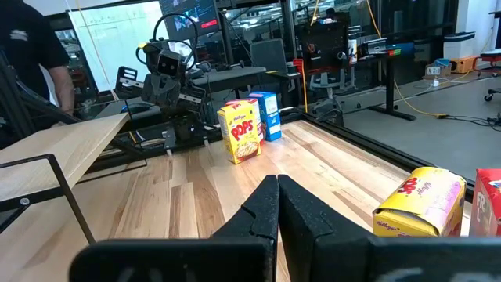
How far away is the yellow carton @ [419, 211] from the hand's fingertips?
11.7 centimeters
How far is it from the fingertips to the red carton @ [486, 208]?
18.3 centimeters
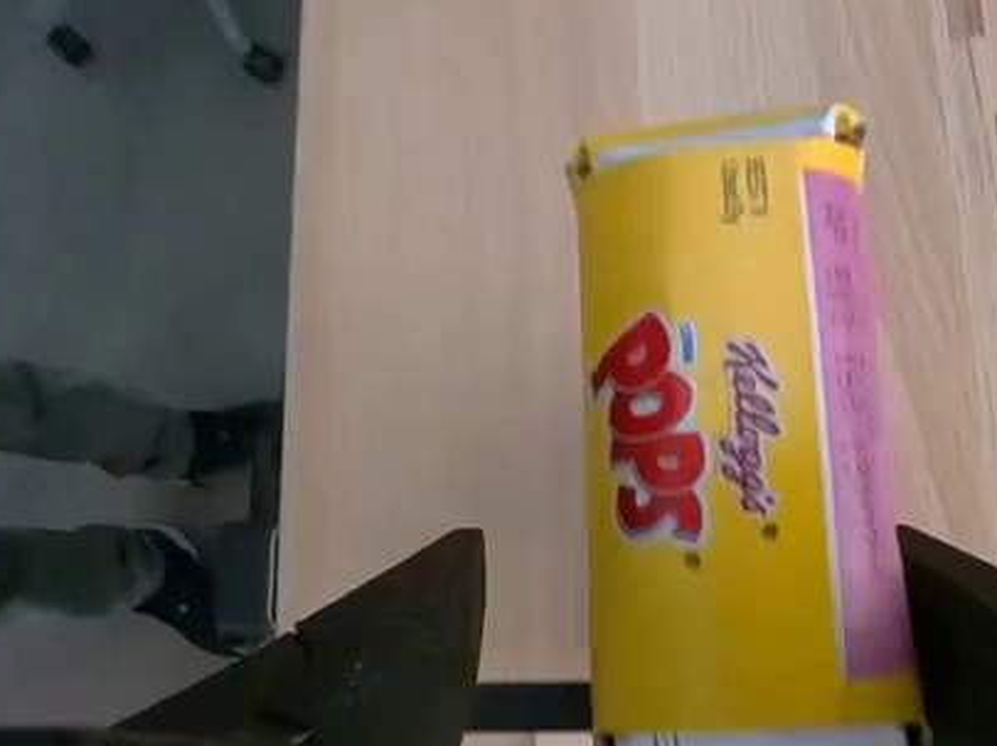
How far away is the yellow cereal carton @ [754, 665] from the hand's fingertips?
2.8 centimeters
How far is it from the fingertips to the black strip @ [518, 705]?
8.8 centimeters
